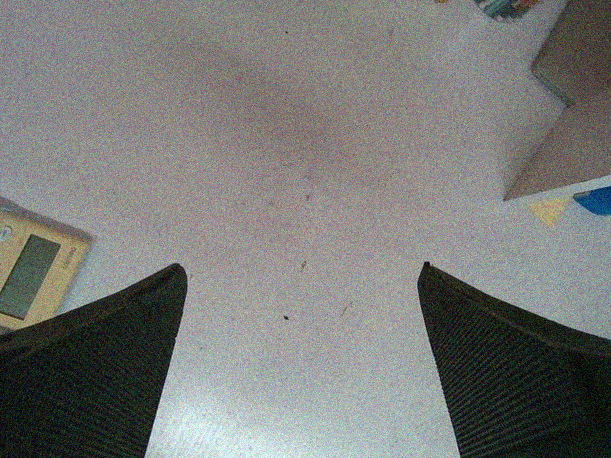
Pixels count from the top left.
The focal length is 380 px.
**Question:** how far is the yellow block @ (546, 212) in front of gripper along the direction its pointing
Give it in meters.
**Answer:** Roughly 0.189 m.

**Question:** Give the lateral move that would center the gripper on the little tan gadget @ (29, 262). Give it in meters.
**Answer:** Left: 0.205 m.

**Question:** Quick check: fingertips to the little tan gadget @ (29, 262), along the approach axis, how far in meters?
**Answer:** Roughly 0.077 m.

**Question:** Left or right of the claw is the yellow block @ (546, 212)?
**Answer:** Right.

